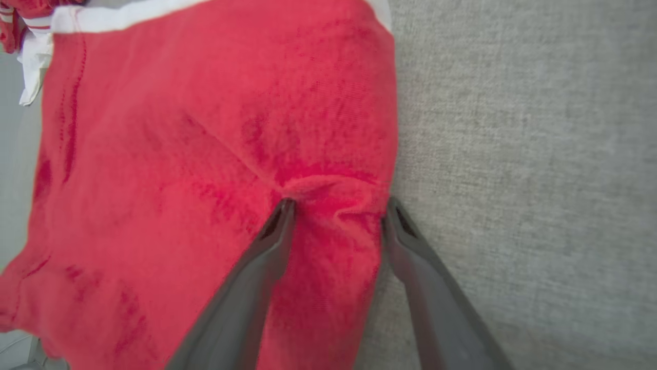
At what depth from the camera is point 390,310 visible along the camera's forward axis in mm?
93

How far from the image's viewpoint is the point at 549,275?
2.98 inches

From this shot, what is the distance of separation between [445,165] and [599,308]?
6.1cm

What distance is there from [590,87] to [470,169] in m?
0.046

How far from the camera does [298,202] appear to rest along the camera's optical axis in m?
0.107

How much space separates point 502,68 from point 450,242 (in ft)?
0.214

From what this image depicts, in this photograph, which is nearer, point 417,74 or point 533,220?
point 533,220

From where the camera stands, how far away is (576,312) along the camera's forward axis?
0.072 meters

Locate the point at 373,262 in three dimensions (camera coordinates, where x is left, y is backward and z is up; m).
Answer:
(-0.018, -0.098, -0.030)

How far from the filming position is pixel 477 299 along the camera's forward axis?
8.2 cm

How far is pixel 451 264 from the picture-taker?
0.284ft

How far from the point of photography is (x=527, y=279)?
7.8cm

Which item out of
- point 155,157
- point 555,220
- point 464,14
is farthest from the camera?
point 155,157

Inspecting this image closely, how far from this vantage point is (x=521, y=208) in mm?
81

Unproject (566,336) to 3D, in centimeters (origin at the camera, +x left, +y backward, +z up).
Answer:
(-7.2, -7.2, -4.6)

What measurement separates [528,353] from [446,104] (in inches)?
3.41

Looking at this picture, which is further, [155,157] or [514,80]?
[155,157]

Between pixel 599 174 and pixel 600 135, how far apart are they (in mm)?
12

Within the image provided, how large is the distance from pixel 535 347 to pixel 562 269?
2.6 cm

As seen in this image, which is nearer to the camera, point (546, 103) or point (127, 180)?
point (546, 103)

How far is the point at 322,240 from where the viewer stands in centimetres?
10.6

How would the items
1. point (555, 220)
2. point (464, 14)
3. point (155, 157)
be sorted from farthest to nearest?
point (155, 157), point (464, 14), point (555, 220)

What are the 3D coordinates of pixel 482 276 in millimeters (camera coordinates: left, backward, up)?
(-51, -83, -31)
